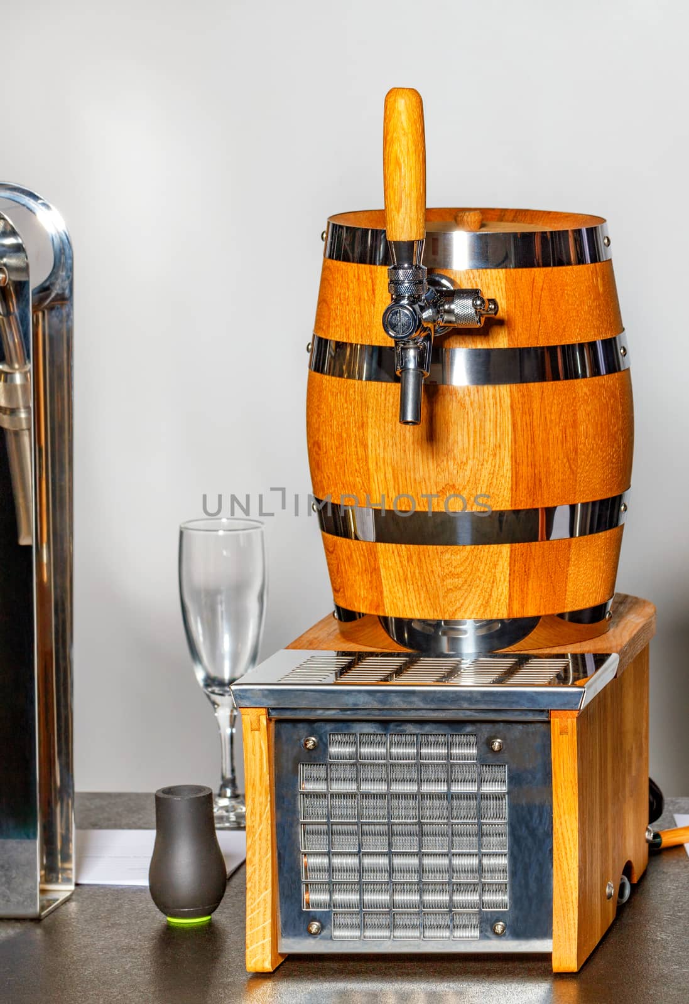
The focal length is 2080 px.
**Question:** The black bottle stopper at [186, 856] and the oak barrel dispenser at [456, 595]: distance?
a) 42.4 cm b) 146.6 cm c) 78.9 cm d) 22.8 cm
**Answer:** d)

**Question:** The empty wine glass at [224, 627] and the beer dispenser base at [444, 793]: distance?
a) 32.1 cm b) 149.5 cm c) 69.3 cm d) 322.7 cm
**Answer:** a)

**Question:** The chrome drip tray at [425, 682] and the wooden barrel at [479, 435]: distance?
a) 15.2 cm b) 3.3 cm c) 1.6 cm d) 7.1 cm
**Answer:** a)

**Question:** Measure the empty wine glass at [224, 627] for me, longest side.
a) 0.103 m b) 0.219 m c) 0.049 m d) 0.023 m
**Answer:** b)

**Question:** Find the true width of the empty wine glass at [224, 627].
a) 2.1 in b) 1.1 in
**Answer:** a)

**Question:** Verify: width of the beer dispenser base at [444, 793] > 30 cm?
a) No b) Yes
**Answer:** a)

